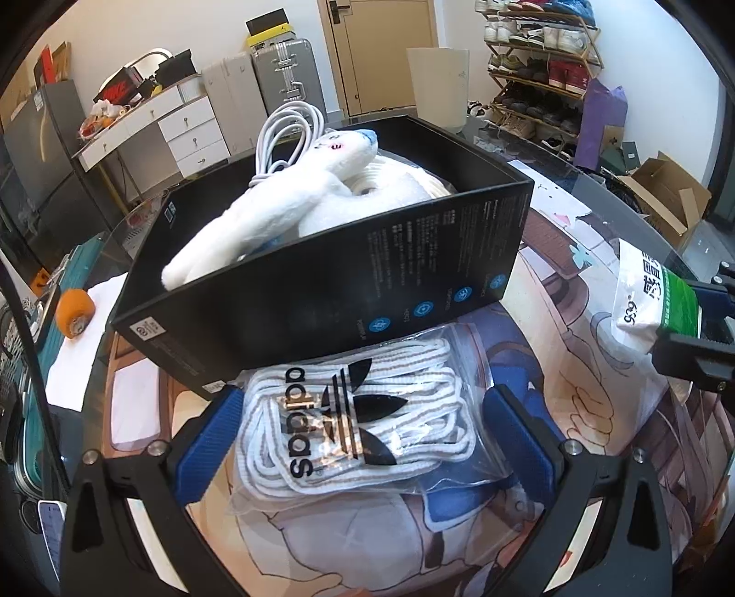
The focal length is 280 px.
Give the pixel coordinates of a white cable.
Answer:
[285,133]

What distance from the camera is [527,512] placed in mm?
79

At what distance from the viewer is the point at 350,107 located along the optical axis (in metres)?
1.851

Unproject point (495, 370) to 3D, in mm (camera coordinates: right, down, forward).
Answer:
(62, 31, 122)

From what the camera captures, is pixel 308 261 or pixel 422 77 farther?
pixel 422 77

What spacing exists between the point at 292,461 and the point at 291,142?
17.0 cm

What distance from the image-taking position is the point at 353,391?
4.01 inches

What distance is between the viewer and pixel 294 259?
8.4cm

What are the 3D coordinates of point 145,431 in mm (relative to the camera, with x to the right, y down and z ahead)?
(-134, 77, 120)

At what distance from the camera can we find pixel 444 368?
0.113 metres

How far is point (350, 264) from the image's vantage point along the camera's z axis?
0.306 feet

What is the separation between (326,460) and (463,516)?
6.2 cm

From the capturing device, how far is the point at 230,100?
116.6 centimetres

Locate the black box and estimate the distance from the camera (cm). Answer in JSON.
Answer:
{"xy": [367, 285], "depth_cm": 10.3}

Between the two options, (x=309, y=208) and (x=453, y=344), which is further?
(x=453, y=344)

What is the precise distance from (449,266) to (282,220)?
2.64 inches

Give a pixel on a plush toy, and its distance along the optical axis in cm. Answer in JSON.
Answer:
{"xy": [275, 211], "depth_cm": 9.0}

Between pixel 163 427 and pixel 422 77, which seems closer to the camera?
pixel 163 427

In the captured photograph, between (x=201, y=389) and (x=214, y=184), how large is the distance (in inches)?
4.97

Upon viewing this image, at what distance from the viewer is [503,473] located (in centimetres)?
9.0
